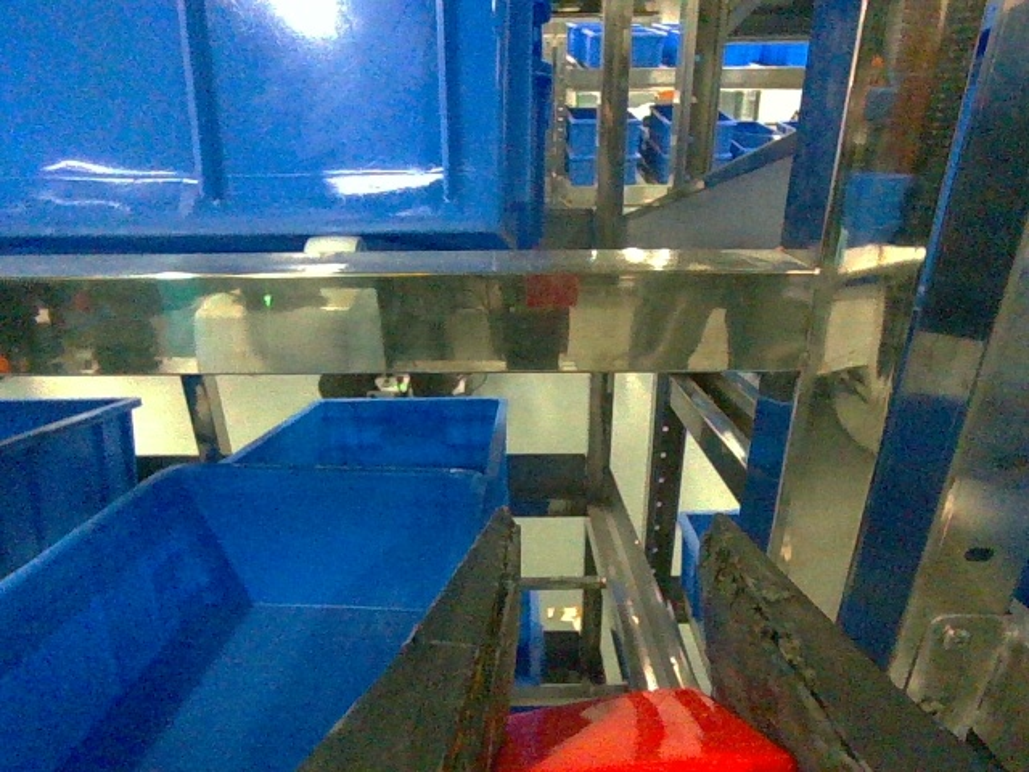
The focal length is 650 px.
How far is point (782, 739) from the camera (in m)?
0.070
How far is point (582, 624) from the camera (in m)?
1.076
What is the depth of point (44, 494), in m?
0.881
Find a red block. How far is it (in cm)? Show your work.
Pixel: (643, 734)
Endpoints: (505, 730), (756, 730)
Size in pixels = 756 - 505 = 251 px
Physical size ≈ 2.9 cm
Distance from the camera = focal length · physical size / size in pixels = 650 · 2.9 / 251 = 7.5 cm
